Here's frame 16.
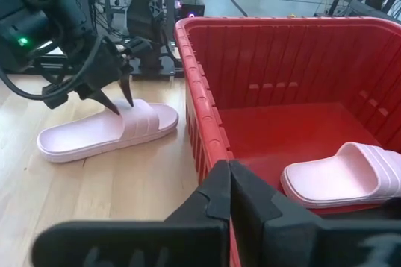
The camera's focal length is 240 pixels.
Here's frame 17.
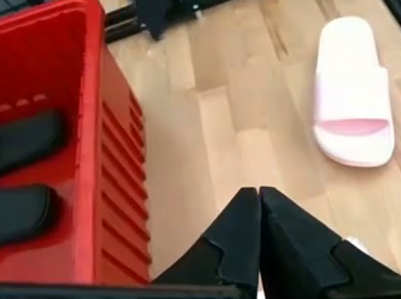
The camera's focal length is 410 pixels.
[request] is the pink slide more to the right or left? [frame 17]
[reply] right
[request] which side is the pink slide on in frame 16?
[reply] left
